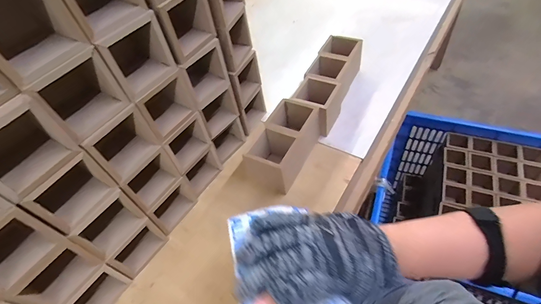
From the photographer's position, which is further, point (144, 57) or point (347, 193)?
point (347, 193)

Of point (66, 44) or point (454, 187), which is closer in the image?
point (66, 44)

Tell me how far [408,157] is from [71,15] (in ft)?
3.290

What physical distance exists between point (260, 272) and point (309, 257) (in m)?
0.041

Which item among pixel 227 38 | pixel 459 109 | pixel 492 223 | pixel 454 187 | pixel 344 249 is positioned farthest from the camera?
pixel 459 109

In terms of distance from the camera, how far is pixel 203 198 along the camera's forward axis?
438mm

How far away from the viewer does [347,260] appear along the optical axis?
24.2 cm

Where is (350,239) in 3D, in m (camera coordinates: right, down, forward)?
(0.071, 0.078, 0.261)

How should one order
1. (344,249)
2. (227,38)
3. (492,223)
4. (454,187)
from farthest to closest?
1. (454,187)
2. (227,38)
3. (492,223)
4. (344,249)

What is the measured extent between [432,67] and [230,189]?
1.509 meters

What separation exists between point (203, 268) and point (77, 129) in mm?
210

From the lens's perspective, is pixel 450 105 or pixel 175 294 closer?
pixel 175 294

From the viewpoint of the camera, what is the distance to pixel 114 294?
365 mm

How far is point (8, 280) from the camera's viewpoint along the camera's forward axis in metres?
0.263

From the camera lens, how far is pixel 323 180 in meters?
0.430

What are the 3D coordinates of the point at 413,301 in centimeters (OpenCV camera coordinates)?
(20.4, 21.3, 41.3)

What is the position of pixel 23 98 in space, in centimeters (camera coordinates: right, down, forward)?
(-17.3, -3.7, 22.2)

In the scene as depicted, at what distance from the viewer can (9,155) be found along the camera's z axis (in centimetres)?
31.6

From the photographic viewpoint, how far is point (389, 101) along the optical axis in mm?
495

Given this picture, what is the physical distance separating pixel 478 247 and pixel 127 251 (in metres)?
0.392

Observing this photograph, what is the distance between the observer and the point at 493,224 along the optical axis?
27.4cm

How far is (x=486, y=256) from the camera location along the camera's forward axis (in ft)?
0.879

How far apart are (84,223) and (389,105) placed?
0.445m
